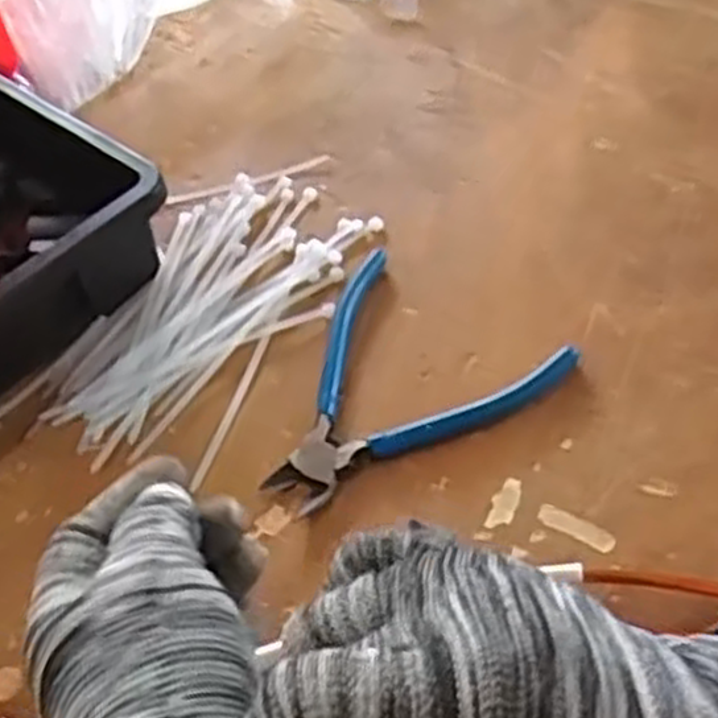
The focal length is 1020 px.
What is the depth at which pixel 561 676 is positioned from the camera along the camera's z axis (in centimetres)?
20.7

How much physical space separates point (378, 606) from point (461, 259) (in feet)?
1.021

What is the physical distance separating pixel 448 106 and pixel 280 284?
0.169 metres

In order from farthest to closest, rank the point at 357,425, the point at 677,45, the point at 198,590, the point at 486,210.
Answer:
1. the point at 677,45
2. the point at 486,210
3. the point at 357,425
4. the point at 198,590

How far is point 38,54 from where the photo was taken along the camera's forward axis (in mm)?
659

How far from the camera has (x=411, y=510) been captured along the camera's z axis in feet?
1.416

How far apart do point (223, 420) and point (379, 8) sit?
0.334m

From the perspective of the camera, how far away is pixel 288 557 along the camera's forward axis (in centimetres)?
42.3

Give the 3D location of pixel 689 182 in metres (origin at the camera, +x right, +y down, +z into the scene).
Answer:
(0.176, -0.094, 0.535)

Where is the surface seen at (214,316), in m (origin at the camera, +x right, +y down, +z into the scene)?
(-0.072, -0.022, 0.510)

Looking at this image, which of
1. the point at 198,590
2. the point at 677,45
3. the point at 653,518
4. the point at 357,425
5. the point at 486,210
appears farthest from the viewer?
the point at 677,45

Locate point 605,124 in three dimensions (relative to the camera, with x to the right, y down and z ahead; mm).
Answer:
(140, -133, 573)

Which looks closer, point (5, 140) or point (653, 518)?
point (653, 518)

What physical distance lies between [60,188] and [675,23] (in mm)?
384

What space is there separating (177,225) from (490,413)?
214 millimetres

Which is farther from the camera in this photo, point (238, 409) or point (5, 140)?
point (5, 140)

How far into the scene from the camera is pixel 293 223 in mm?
551

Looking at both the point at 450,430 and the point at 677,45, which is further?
the point at 677,45

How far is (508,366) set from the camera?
477 mm

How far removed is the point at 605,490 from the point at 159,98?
0.383 metres

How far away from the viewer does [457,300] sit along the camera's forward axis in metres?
0.506

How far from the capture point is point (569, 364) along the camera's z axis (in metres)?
0.462

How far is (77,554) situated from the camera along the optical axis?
0.325 meters
